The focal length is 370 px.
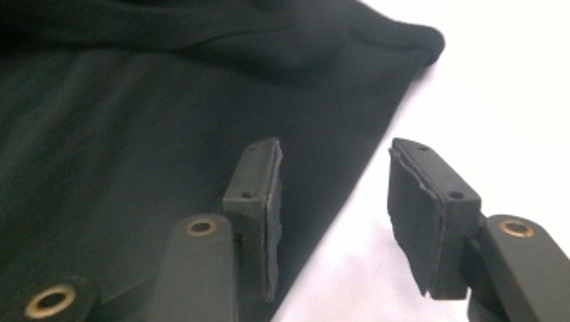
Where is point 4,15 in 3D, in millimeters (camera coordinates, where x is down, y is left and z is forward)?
(-64, 123, 163)

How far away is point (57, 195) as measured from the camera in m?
0.129

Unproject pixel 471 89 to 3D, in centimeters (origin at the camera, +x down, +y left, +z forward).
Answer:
(-3.2, -8.3, 15.6)

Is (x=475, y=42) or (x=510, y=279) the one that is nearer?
(x=510, y=279)

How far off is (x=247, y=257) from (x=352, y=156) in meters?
0.075

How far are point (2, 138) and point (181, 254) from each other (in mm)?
120

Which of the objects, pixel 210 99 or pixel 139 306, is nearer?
pixel 139 306

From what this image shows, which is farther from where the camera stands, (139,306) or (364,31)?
(364,31)

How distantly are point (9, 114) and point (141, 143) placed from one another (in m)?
0.056

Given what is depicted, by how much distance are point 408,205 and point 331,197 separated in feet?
0.154

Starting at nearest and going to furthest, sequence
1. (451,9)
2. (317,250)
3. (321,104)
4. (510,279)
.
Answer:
(510,279) → (317,250) → (321,104) → (451,9)

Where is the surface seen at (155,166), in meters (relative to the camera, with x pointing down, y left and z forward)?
(0.002, 0.049, 0.140)

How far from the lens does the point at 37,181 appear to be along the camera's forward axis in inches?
5.04

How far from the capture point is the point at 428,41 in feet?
0.517

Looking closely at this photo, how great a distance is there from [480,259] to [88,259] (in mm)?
116

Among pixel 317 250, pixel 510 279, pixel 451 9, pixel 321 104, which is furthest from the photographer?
pixel 451 9

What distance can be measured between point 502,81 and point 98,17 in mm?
184

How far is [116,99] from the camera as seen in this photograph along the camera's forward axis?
0.154 metres

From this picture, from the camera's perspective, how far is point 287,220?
12.9 centimetres

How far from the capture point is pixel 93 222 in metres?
0.128

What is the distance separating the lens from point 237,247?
71mm

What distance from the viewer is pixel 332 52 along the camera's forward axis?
160 mm

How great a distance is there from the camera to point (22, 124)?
5.70 inches
